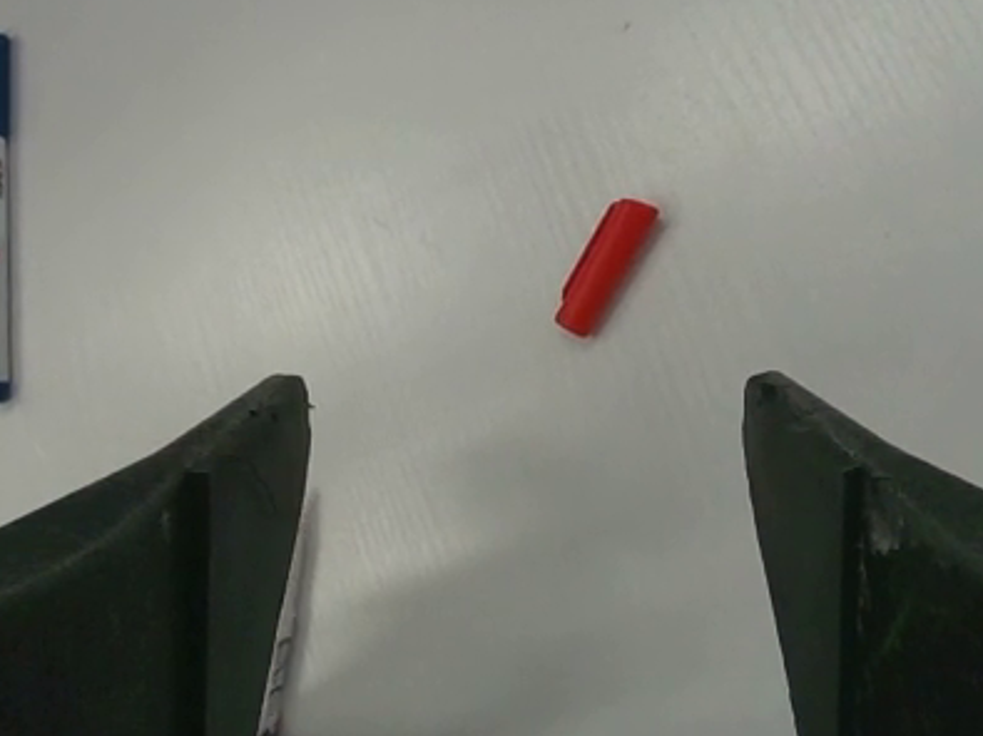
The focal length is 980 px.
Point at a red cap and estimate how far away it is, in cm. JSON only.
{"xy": [628, 222], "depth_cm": 27.2}
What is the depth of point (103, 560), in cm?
8.0
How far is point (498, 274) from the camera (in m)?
0.293
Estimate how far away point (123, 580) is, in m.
0.082
